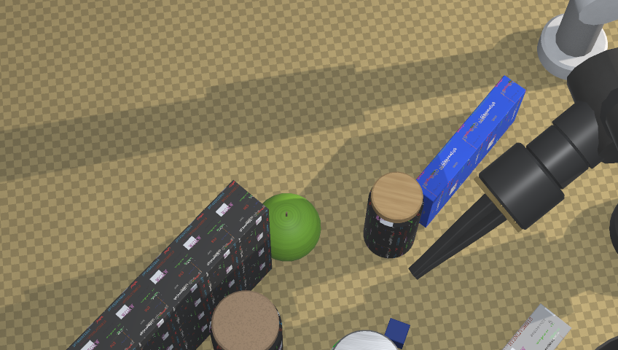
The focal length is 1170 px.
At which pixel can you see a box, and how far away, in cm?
(468,146), 143.8 cm

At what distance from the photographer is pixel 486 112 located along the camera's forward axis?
1.46 meters

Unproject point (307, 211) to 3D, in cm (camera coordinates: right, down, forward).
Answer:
(-0.2, 4.4, 142.3)

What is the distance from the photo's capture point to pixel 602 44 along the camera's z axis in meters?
1.56

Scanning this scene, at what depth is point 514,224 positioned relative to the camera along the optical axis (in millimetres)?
1357

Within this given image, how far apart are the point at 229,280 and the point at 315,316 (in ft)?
0.50

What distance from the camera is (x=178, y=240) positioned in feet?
4.15

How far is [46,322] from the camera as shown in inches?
56.57

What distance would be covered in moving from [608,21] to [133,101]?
620mm

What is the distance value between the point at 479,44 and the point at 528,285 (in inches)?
13.60

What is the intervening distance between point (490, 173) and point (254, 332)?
0.32 metres

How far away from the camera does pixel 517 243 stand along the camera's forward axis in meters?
1.48

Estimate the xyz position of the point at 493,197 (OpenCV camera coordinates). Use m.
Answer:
(0.208, 0.025, 1.323)

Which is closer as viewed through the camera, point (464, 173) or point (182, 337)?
point (182, 337)

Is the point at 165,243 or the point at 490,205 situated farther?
the point at 165,243

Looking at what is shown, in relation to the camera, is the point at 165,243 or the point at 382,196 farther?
the point at 165,243

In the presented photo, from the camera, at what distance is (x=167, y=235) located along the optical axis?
58.40 inches

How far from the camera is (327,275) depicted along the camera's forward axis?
4.805ft
